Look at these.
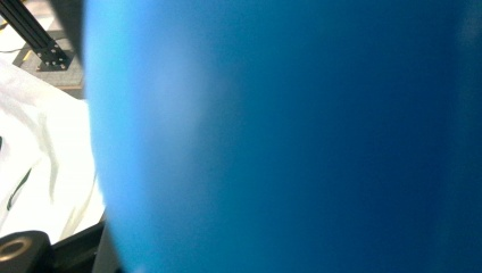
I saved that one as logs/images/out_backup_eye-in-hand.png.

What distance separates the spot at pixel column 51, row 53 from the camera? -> 54.1 in
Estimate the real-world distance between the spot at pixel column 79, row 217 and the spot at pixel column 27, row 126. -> 5.6 in
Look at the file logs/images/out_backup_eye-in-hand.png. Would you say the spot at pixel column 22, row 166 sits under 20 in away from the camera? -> Yes
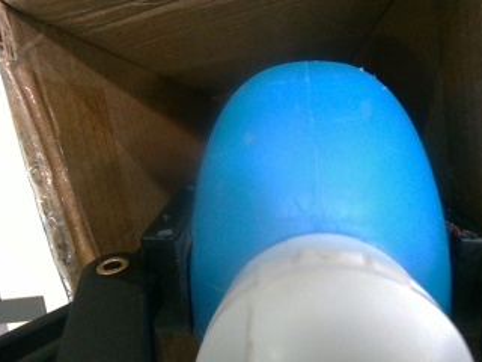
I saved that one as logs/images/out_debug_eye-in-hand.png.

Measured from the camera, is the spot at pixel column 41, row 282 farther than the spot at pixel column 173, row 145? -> Yes
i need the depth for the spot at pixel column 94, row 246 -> 2.8 in
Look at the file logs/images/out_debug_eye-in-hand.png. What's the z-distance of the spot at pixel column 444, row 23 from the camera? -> 3.0 in
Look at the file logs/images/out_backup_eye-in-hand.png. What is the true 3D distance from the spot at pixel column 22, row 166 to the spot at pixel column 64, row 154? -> 1.9 in
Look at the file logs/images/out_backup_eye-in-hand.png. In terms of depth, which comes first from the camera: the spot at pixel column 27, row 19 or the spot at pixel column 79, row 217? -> The spot at pixel column 79, row 217
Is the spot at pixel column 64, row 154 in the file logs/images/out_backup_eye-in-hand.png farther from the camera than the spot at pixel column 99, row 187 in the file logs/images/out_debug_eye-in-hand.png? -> Yes
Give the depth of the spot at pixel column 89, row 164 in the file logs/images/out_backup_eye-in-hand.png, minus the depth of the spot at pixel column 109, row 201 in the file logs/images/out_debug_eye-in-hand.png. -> 11.3 in
